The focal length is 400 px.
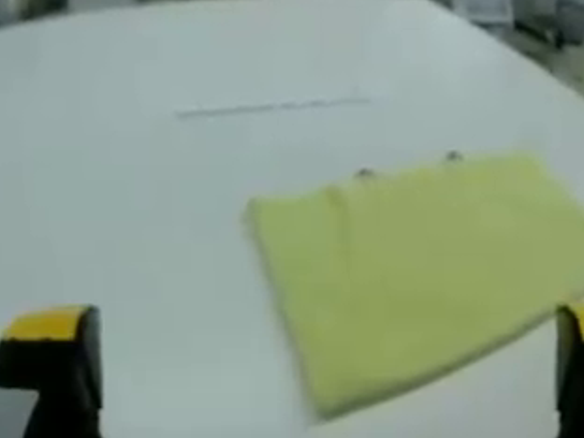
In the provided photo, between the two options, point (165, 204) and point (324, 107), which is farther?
point (324, 107)

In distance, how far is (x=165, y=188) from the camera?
1.323ft

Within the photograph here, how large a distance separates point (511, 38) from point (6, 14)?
4502mm

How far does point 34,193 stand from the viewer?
0.383 metres

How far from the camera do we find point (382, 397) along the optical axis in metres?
0.256

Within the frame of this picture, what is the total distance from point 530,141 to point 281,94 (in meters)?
0.373

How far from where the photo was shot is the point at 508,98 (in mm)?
585

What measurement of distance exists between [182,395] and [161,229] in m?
0.165

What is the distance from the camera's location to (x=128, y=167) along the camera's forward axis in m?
0.425

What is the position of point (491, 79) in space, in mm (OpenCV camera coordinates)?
(371, -249, 640)

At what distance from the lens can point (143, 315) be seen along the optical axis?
0.297 m

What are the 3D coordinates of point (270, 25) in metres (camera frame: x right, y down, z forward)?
(-0.052, -0.415, 0.787)

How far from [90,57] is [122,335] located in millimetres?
599

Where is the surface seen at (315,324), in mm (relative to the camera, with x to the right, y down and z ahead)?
(16, 80, 293)

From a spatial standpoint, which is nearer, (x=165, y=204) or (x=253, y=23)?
(x=165, y=204)

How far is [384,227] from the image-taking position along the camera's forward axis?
366 millimetres

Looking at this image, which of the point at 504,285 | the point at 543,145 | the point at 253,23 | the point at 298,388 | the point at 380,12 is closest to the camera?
the point at 298,388

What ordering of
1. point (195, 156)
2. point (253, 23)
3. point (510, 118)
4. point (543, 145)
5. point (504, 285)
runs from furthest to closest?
point (253, 23) → point (510, 118) → point (543, 145) → point (195, 156) → point (504, 285)

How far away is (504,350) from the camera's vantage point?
0.901ft

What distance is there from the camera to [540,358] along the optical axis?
0.265 metres

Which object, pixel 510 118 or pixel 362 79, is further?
pixel 362 79

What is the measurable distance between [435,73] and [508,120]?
17.3cm

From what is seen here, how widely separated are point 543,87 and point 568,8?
9.506 ft
